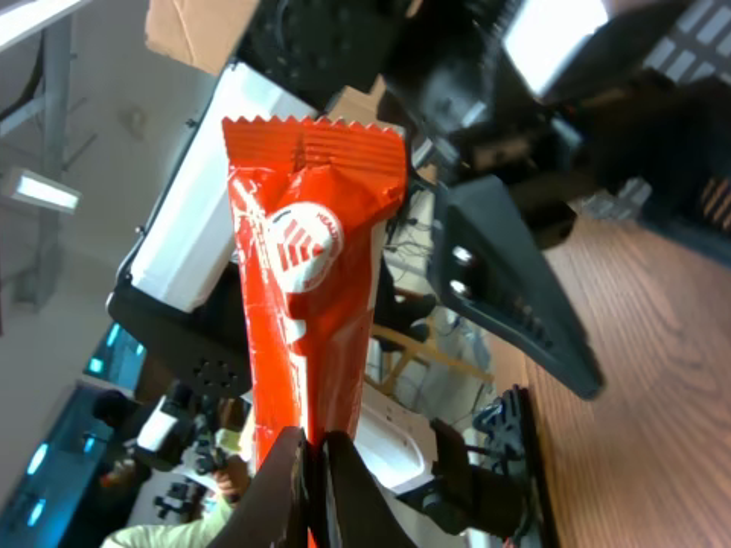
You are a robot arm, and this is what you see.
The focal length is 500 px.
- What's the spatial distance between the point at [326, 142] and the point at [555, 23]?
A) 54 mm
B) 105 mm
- B
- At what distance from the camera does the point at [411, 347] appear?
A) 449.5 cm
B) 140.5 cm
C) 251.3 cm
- C
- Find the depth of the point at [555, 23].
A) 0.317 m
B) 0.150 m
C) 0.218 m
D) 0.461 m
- B
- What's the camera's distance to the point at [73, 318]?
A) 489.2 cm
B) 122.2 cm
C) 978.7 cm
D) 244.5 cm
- A
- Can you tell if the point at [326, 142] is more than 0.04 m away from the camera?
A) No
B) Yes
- B
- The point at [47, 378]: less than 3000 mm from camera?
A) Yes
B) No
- B
